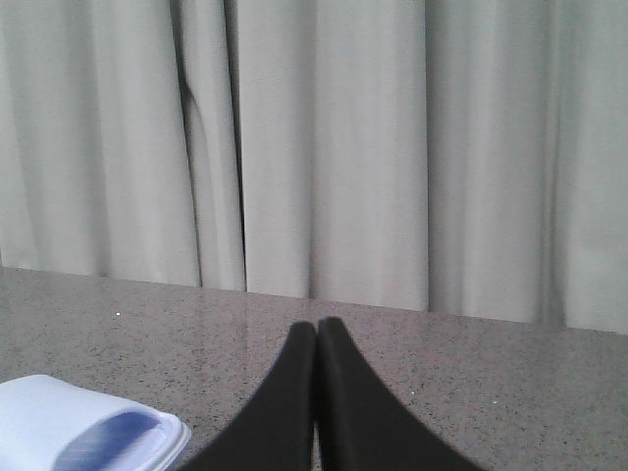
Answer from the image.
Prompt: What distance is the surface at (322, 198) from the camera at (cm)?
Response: About 68 cm.

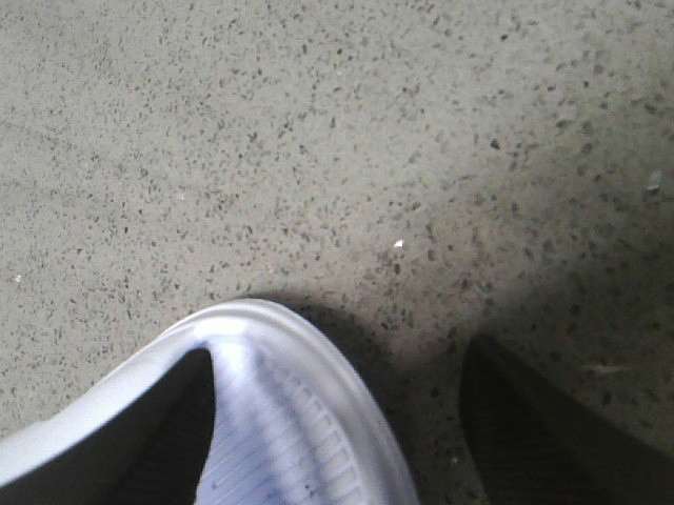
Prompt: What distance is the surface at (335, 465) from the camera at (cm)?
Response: About 12 cm.

